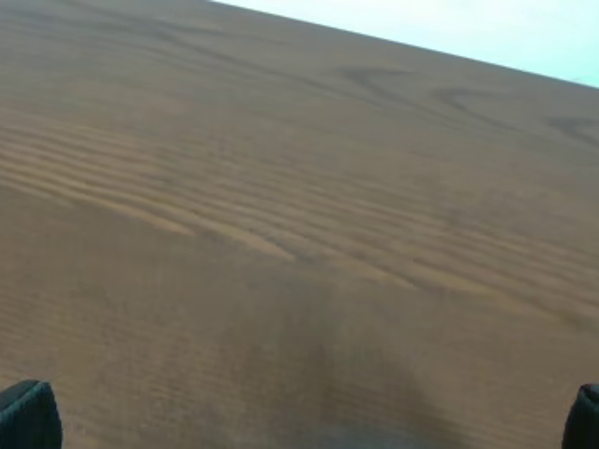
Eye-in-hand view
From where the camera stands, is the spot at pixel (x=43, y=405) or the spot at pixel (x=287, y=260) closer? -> the spot at pixel (x=43, y=405)
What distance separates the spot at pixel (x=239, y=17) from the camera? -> ~22.8 inches
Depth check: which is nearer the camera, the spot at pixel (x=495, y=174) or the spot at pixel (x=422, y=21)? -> the spot at pixel (x=495, y=174)
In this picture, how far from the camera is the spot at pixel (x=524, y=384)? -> ~11.3 inches
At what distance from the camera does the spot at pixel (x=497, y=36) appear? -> ~23.2 inches
